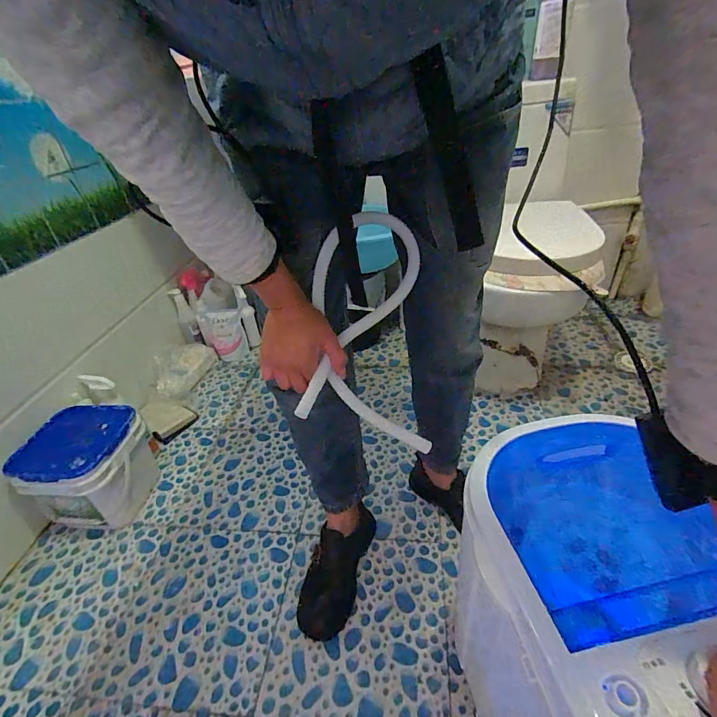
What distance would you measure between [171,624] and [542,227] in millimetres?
1339

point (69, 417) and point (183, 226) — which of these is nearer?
point (183, 226)

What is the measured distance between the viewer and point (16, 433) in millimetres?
881

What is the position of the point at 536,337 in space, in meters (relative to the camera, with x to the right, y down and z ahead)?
(0.518, -0.061, 1.124)

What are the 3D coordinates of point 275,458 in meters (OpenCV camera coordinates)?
(-0.222, 0.269, 1.034)

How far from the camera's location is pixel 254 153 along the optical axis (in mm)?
460

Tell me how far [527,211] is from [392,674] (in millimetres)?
1213

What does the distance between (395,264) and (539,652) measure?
44.3 cm

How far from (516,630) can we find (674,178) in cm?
35.0

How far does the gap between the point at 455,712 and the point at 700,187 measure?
74.2 cm

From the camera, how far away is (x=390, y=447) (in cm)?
102.5

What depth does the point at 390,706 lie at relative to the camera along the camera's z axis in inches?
23.61

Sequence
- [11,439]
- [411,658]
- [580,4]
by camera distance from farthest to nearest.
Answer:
[580,4]
[11,439]
[411,658]

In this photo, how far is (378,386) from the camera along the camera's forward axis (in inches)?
49.68

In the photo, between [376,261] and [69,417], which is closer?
[376,261]

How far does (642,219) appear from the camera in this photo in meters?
1.416

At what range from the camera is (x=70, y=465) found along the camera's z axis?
0.799 meters

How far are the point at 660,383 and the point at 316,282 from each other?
3.894 feet

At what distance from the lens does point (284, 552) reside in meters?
0.819

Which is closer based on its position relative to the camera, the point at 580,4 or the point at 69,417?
the point at 69,417

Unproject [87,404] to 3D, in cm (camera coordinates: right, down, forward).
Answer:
(-70.7, 11.9, 100.5)

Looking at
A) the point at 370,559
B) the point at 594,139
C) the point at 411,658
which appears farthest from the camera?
the point at 594,139

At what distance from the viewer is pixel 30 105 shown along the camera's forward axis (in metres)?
0.931
